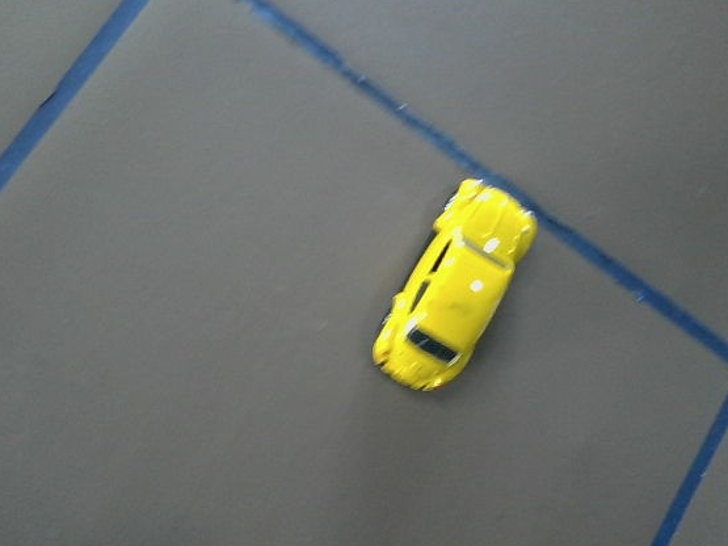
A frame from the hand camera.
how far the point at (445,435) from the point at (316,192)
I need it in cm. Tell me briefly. A string stretched from the point at (445,435) to the point at (316,192) would measure 14.5 cm.
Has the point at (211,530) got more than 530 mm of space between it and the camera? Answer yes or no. No.
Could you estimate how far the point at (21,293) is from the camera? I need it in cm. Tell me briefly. The camera sees the point at (21,293) at a depth of 29.3 cm.
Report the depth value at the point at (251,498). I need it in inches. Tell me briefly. From where the picture was taken, the point at (251,498) is about 12.0 in away.
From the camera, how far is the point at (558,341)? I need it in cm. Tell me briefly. The point at (558,341) has a depth from the camera of 33.7 cm.
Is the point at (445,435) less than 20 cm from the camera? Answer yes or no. No.
